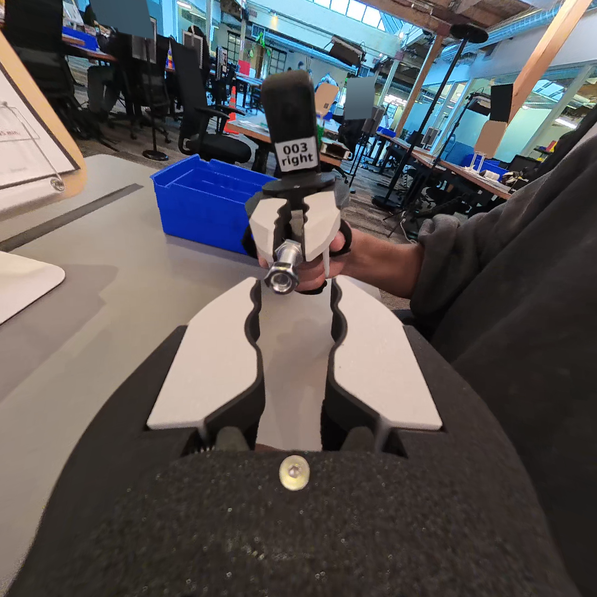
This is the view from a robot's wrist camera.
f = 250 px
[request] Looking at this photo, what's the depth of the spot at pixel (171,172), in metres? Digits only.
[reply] 0.469
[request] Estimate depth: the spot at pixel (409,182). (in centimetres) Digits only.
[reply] 453.8
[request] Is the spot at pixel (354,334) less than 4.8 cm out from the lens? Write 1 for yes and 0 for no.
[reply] 0
